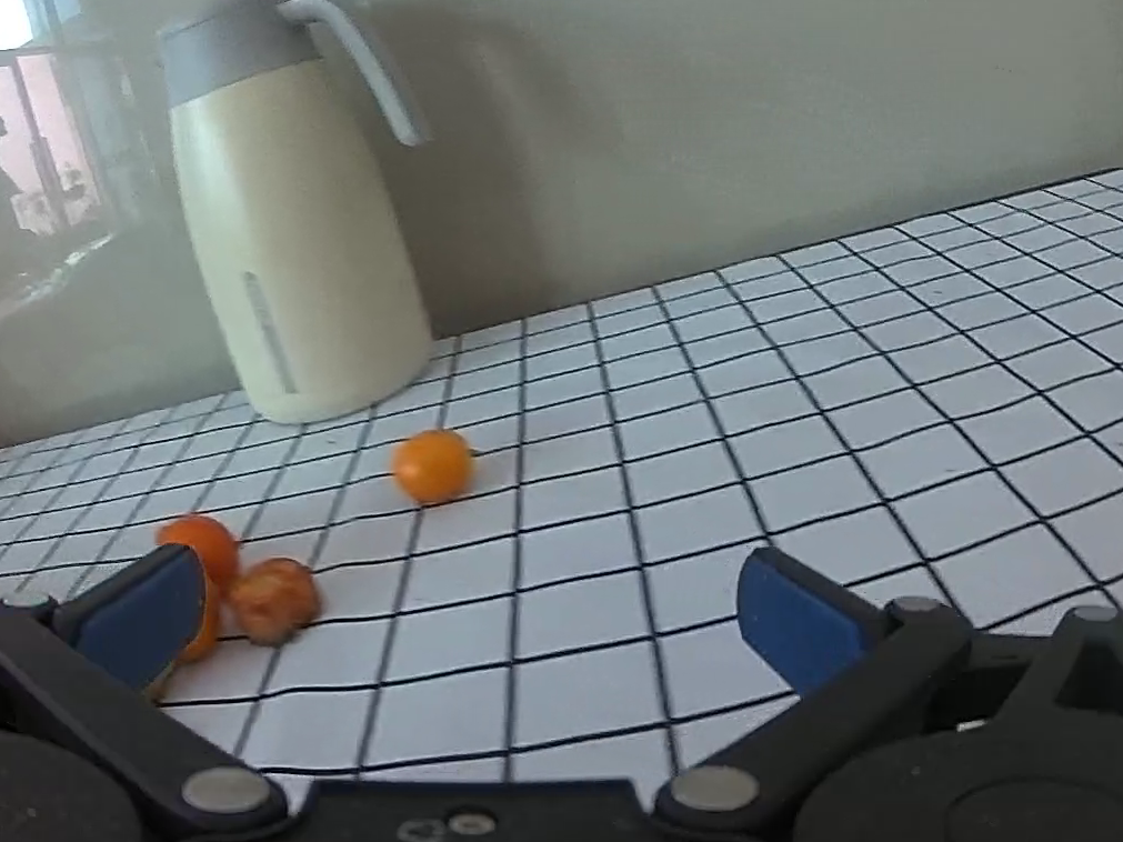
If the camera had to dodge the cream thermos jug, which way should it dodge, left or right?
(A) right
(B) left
(A) right
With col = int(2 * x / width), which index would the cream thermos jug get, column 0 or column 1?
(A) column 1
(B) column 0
(B) column 0
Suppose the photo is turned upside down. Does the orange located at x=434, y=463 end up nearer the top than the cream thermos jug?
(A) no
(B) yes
(B) yes
